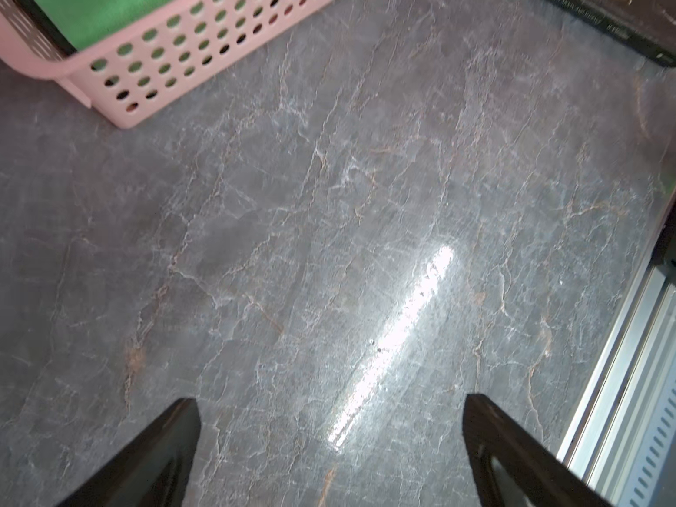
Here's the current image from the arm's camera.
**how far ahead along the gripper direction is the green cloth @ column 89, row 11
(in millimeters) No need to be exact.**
184

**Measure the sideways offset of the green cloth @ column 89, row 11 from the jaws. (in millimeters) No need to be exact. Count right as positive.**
-167

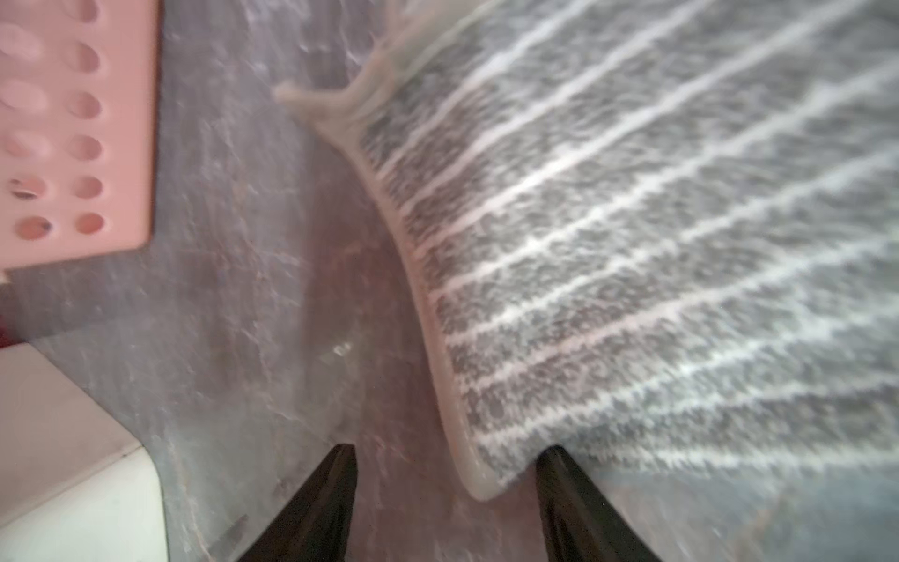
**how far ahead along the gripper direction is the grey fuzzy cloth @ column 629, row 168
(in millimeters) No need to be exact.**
5

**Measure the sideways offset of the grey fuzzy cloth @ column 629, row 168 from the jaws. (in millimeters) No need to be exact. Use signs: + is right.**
37

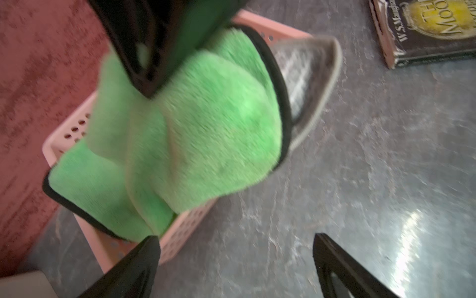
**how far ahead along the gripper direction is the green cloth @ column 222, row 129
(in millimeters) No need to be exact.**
31

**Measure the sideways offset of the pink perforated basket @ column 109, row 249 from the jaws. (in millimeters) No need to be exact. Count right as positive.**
-139

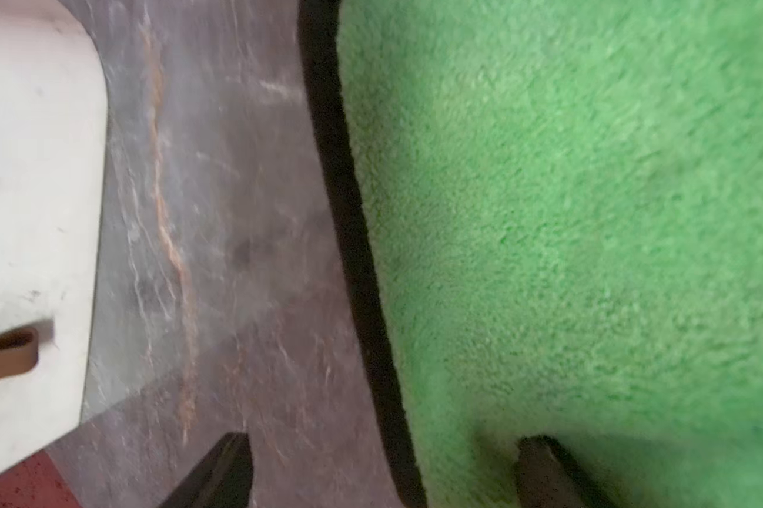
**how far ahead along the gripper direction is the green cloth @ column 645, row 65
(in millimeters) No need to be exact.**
5

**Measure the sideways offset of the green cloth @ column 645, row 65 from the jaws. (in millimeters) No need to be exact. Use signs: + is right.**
42

